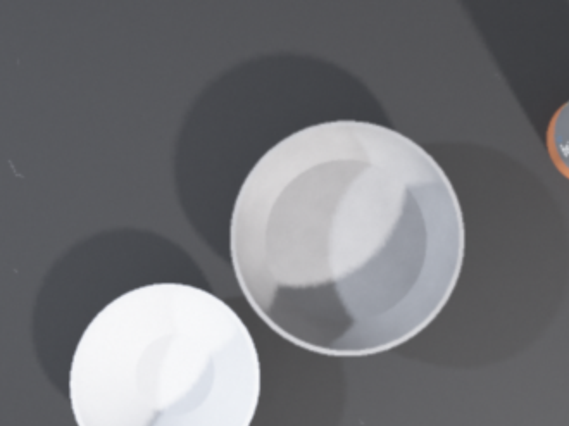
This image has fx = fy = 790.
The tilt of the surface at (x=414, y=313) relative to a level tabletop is 68°.
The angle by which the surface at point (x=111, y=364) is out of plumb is 51°.
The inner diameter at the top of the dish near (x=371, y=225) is 4.8 in.
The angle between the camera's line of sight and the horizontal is 84°.
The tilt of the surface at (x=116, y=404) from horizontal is 39°.
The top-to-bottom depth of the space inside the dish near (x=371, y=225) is 1.3 in.
